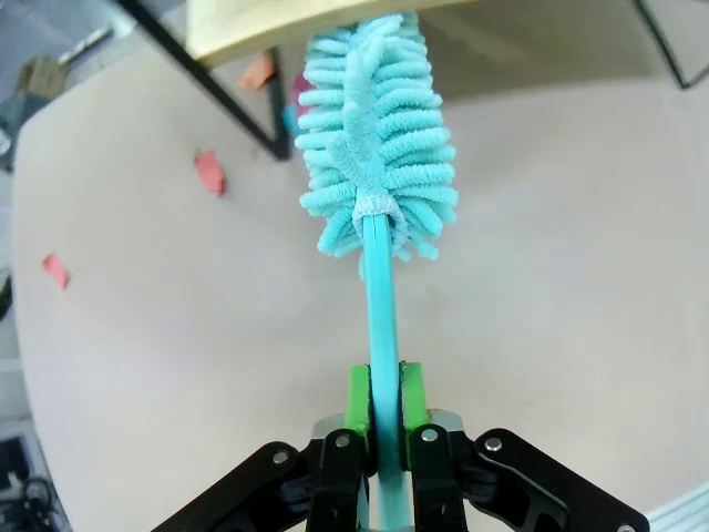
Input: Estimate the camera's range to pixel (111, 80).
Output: 14.7in
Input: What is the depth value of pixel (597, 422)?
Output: 10.9in
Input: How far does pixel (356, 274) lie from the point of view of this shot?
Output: 12.4in
